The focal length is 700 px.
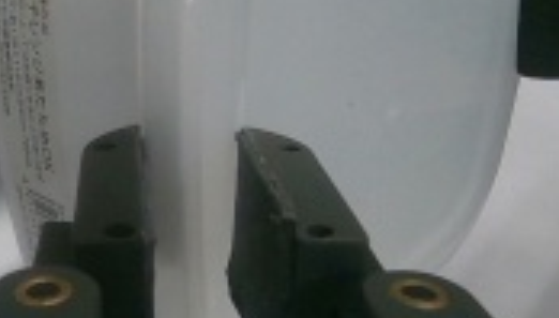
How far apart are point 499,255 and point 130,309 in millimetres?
252

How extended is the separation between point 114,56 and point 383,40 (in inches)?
2.79

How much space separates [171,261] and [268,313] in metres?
0.032

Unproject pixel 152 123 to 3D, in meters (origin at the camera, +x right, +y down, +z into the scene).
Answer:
(-0.020, -0.006, 0.110)

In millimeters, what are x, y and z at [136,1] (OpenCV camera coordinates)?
(-23, -25, 110)

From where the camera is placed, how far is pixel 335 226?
0.085 metres

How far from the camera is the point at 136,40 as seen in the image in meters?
0.111

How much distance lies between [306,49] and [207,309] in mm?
57

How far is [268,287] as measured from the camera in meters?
0.090

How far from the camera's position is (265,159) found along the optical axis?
10.3cm

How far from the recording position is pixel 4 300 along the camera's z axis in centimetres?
6.7

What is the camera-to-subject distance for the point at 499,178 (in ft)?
1.133

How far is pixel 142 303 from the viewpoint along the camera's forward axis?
0.258ft

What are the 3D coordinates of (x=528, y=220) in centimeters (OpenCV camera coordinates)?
(10.7, 2.8, 33.3)

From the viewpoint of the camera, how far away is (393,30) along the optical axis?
0.168 m

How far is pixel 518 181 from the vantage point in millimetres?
351

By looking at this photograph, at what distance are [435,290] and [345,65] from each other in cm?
8.8
